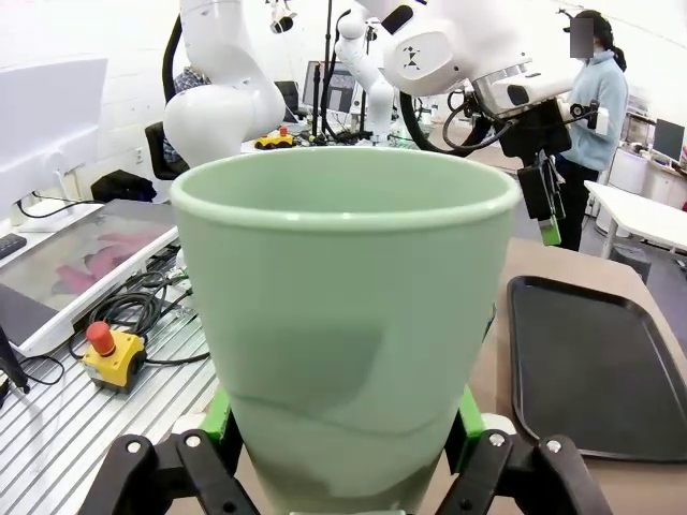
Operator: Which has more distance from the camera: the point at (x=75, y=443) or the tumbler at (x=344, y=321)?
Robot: the point at (x=75, y=443)
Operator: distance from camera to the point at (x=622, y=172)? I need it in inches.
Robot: 118.5 inches
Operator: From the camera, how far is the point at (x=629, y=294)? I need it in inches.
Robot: 22.4 inches
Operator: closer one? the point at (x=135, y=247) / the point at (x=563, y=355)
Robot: the point at (x=563, y=355)
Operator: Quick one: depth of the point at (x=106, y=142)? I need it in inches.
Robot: 90.7 inches
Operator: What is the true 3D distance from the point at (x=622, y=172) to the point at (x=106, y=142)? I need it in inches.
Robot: 175.8 inches
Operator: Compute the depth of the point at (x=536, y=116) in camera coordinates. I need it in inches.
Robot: 15.2 inches
